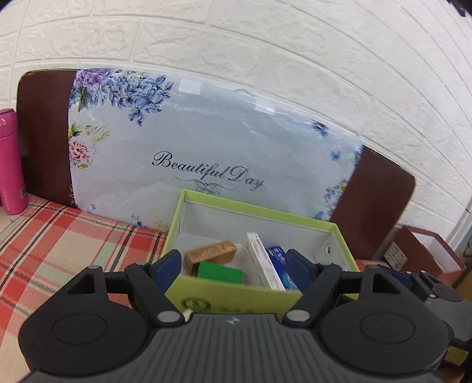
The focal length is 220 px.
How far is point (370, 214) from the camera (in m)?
0.397
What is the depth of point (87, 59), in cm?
23.7
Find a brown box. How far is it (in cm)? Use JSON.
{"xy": [211, 254], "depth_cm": 31.5}
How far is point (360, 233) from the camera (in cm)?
42.0
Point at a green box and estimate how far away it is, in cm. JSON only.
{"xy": [219, 272], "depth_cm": 28.7}
